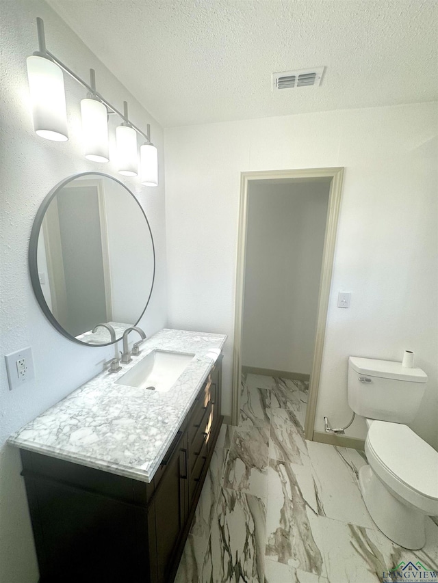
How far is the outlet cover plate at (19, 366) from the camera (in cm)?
87.0
